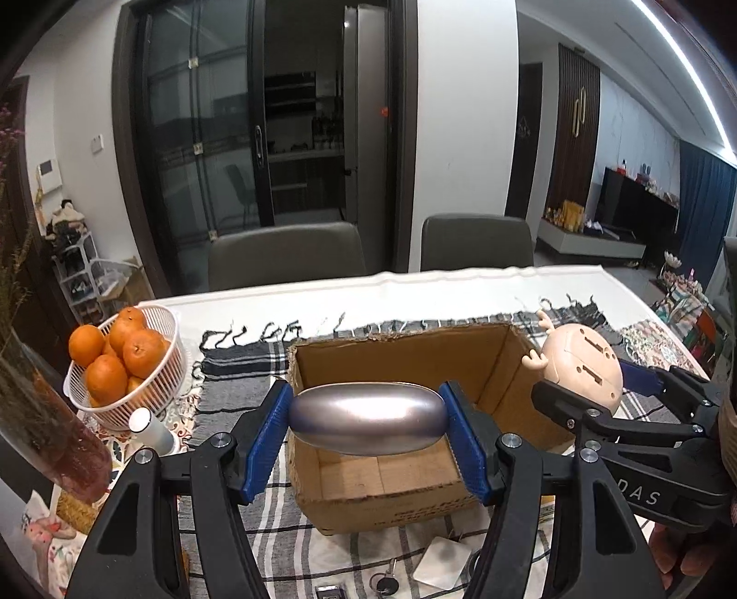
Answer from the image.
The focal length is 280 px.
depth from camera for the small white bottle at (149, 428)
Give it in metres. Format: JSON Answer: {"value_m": 0.247}
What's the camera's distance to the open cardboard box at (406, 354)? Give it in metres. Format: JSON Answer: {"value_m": 0.268}
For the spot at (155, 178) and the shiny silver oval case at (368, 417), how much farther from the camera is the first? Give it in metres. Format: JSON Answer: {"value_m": 1.002}
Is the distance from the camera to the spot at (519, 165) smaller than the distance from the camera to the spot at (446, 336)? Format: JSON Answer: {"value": false}
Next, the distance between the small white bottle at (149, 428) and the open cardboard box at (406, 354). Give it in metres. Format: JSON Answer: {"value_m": 0.315}
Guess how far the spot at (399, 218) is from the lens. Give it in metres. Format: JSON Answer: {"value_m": 1.409}
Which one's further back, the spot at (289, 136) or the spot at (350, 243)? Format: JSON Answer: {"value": "spot at (289, 136)"}
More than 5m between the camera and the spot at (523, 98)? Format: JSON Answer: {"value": false}
